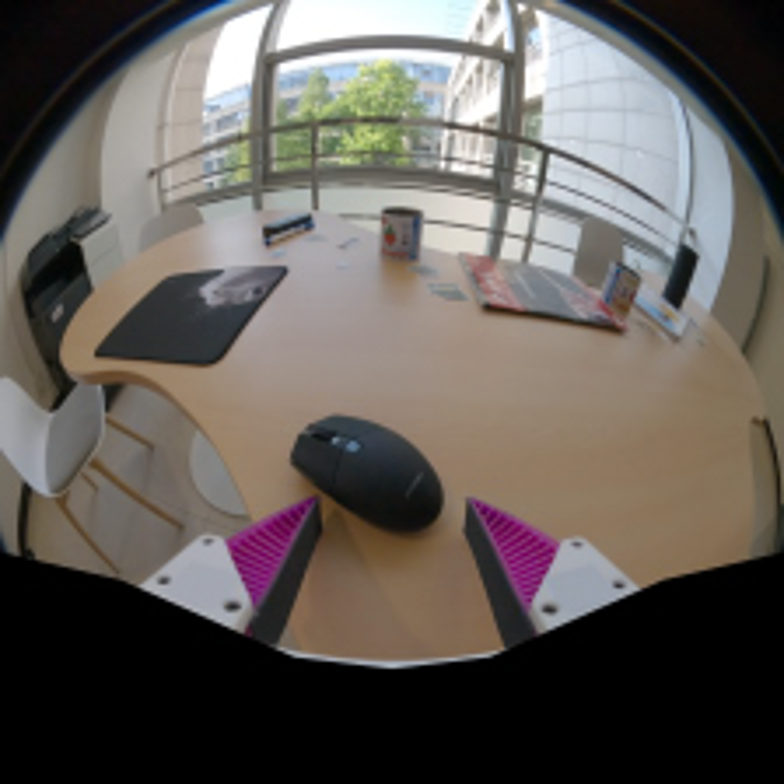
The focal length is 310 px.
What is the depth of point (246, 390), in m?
0.267
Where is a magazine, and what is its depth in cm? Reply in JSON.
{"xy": [533, 288], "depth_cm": 44.7}
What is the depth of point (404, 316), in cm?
36.3
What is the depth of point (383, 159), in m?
1.386
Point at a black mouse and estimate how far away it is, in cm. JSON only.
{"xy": [365, 467], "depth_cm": 18.4}
